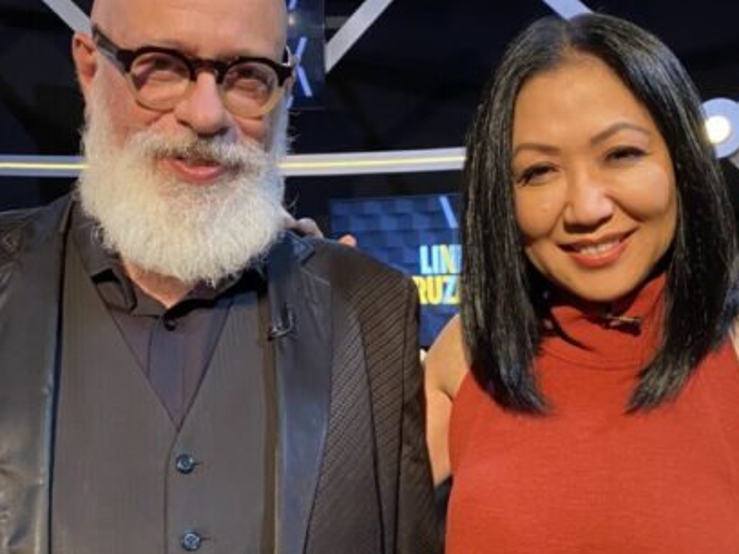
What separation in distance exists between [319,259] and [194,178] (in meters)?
0.23

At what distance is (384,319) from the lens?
136 cm

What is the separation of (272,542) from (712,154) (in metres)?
0.76

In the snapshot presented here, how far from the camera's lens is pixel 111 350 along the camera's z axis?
4.08 ft

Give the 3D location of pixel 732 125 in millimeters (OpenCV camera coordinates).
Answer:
(1111, -464, 2958)

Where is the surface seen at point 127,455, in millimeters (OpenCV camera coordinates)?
(-302, 223, 1189)

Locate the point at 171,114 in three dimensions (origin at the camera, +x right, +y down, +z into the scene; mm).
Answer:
(-267, -218, 1273)

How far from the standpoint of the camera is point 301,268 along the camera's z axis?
1387 mm

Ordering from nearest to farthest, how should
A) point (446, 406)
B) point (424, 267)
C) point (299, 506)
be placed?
point (299, 506) < point (446, 406) < point (424, 267)

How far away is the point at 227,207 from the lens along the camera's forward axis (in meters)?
1.32

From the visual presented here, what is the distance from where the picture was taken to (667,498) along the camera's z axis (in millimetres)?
1245

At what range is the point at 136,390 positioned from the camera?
1.22 meters

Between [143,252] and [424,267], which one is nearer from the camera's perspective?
[143,252]

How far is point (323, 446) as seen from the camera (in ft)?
4.03

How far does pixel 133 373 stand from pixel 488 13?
8.73 ft

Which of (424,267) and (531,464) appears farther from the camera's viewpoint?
(424,267)

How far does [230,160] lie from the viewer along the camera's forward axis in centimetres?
130

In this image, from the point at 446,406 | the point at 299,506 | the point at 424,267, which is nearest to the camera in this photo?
the point at 299,506

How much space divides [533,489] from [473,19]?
8.49 ft

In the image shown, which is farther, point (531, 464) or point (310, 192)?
point (310, 192)

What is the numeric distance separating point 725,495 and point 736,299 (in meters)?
0.27

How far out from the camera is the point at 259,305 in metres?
1.35

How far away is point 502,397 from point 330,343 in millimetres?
259
